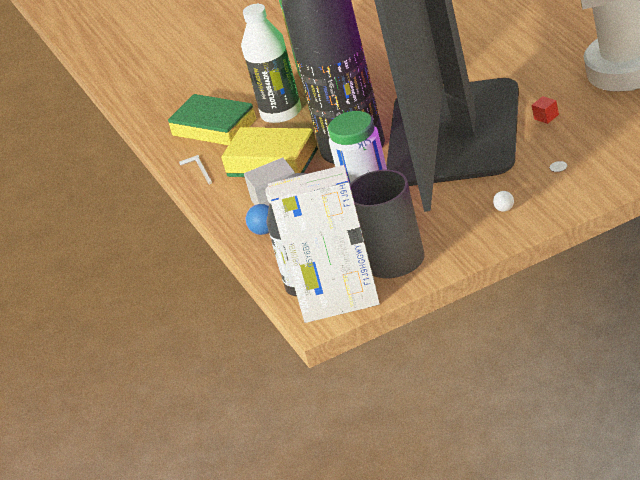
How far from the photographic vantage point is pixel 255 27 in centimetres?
328.7

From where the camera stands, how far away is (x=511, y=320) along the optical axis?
439.7 centimetres

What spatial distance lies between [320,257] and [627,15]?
1.881 feet

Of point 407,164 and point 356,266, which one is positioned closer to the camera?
point 356,266

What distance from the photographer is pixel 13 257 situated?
193.35 inches

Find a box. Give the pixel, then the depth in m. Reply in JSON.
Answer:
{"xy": [323, 243], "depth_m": 2.911}

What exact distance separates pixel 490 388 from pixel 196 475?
53.1 cm

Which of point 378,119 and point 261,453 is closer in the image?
point 378,119

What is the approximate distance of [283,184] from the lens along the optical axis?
2894mm

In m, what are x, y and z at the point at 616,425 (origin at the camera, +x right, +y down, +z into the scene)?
(0.497, 0.311, 4.105)

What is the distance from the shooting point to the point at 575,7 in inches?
135.12

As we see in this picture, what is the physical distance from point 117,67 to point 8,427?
110.3 cm

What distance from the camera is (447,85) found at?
316.2 cm

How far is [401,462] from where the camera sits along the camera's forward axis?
4.148 m

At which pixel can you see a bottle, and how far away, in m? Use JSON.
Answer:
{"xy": [269, 67], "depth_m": 3.306}

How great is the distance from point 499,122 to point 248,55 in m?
0.356

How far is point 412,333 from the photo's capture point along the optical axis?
442.9 cm

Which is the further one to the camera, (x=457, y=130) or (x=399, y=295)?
(x=457, y=130)

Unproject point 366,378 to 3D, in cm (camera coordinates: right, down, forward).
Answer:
(8.3, 24.6, 435.2)
